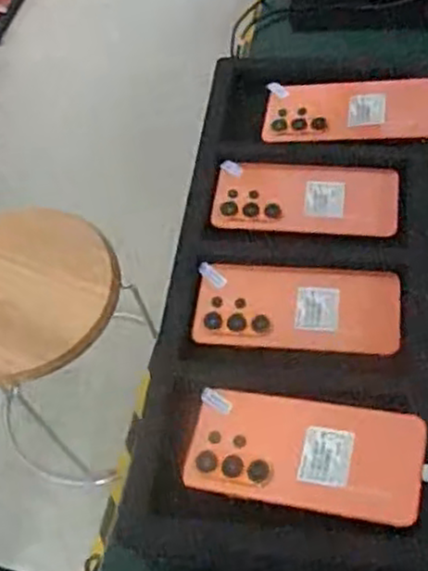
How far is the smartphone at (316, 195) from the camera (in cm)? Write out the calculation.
Opposite edges: (214, 195), (399, 204)
Actual span across the line of sight ≈ 17.0 cm
Span in the image = √((399 - 214)² + (204 - 195)²) = 185 px
Focal length ≈ 690 px
Depth = focal length × actual span / span in the image = 690 × 17.0 / 185 = 63.4 cm
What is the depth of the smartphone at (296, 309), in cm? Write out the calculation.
Opposite edges: (196, 302), (401, 314)
Actual span across the line of sight ≈ 17.2 cm
Span in the image = √((401 - 196)² + (314 - 302)²) = 205 px
Depth = focal length × actual span / span in the image = 690 × 17.2 / 205 = 57.9 cm
